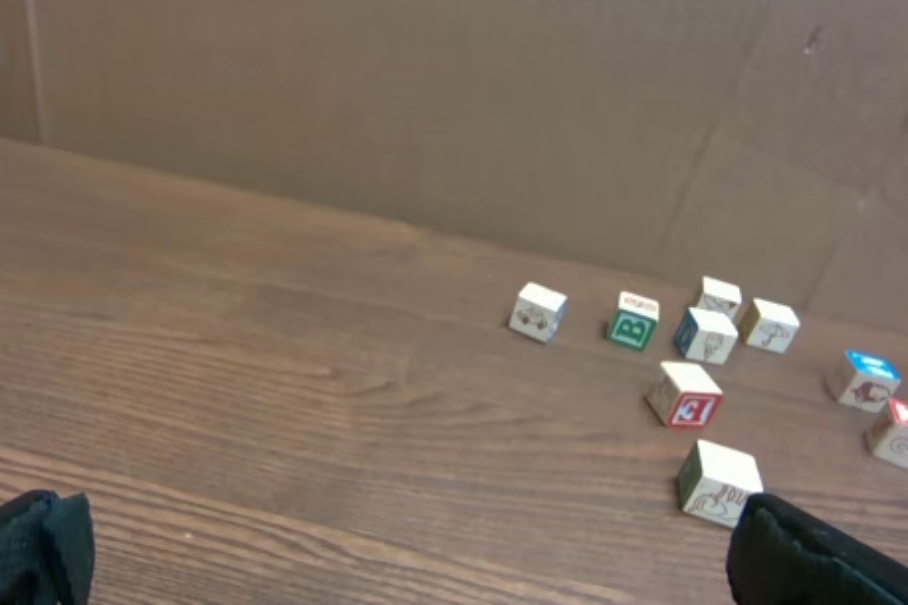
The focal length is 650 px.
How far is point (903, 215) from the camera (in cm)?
55.8
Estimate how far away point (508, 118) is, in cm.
58.0
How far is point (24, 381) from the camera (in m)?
0.352
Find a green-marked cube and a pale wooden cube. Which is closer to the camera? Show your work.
Green-marked cube: at (633, 326), depth ≈ 47.9 cm
Pale wooden cube: at (716, 479), depth ≈ 32.5 cm
Compare the depths: 32.5 < 47.9
Closer to the camera: pale wooden cube
